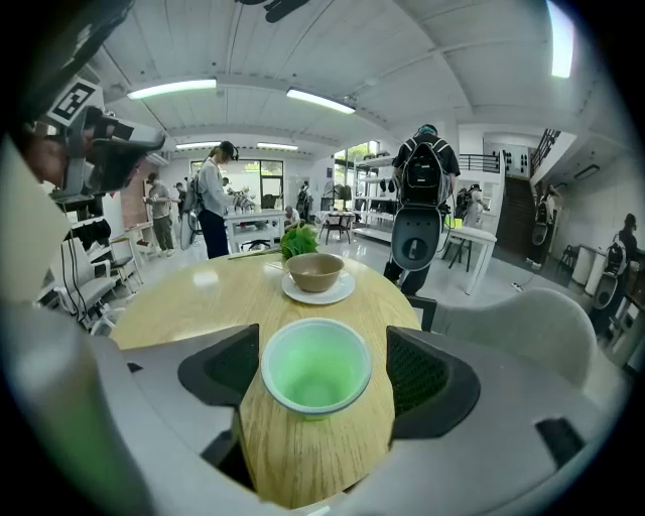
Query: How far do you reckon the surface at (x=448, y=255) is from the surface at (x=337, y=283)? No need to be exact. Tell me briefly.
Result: ~3.3m
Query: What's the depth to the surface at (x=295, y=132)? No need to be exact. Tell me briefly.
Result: Somewhere near 3.5m.
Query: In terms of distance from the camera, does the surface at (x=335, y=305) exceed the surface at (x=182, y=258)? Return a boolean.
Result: false
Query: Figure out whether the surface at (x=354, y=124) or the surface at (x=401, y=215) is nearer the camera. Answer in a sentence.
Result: The surface at (x=401, y=215) sits closer.
